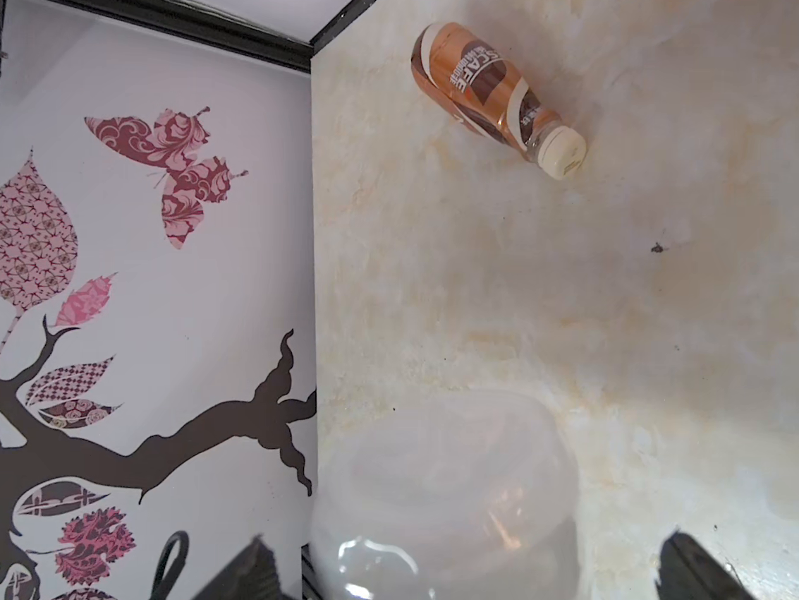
Would the white cap at 563,149 appear on the right or left if this photo were shown mirrored? Format: JSON
Answer: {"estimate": "left"}
Suppose another picture is butted against this photo's right edge. Is the white cap at 563,149 nearer that shared border than the opposite edge? Format: JSON
Answer: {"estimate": "yes"}
